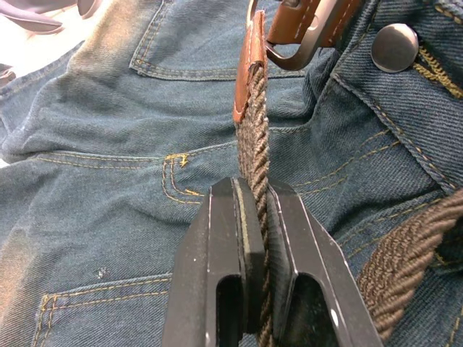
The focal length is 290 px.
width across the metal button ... 15 mm
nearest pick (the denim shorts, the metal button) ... the metal button
